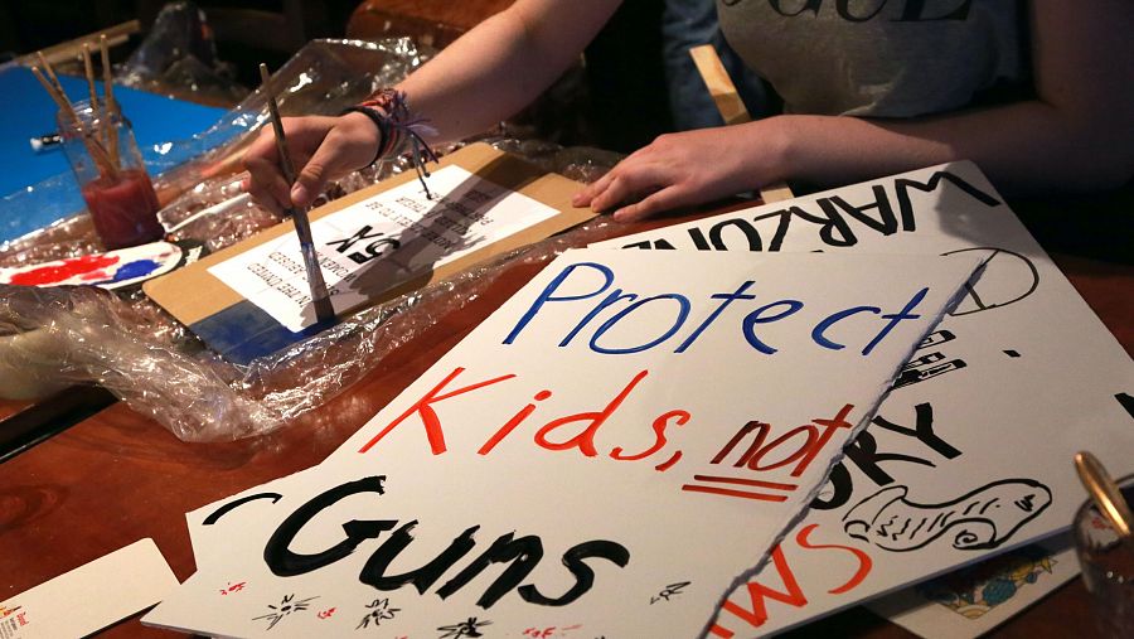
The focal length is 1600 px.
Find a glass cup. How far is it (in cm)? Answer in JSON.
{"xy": [111, 175], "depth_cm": 127.7}
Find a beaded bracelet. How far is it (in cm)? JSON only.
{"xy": [397, 130], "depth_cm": 127.2}
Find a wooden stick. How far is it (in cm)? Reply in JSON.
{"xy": [730, 105], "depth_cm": 126.6}
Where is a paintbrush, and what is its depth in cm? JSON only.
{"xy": [297, 212], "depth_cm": 112.2}
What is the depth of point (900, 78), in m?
1.214
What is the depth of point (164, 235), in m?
1.289
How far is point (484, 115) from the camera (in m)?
1.375
